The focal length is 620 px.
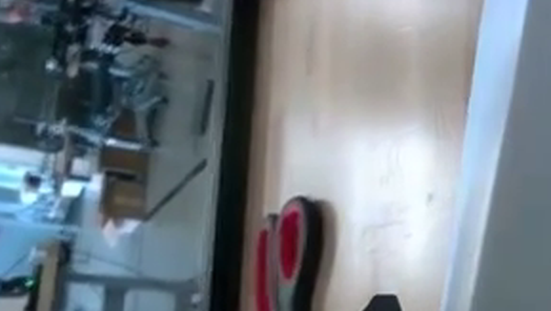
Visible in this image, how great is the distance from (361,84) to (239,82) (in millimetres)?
179

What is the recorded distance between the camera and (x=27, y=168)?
2.913 metres

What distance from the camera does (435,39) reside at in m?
0.245

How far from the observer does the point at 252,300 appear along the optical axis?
38.0cm

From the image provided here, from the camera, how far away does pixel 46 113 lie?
2.974m

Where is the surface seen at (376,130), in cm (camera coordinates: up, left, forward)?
(1.1, -4.6, 27.7)

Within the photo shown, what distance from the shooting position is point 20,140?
2.934 meters

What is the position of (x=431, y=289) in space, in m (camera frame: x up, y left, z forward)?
(-0.048, -0.056, 0.214)

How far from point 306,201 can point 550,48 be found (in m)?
0.266

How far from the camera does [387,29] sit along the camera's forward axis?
28.5 cm

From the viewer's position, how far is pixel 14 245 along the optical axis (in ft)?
9.311

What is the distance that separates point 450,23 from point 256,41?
255 mm

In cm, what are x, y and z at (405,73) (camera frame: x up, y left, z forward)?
(3.5, -5.6, 26.3)

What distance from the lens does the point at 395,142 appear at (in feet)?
0.849

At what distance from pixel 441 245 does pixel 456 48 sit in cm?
7.4

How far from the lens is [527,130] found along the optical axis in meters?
0.058
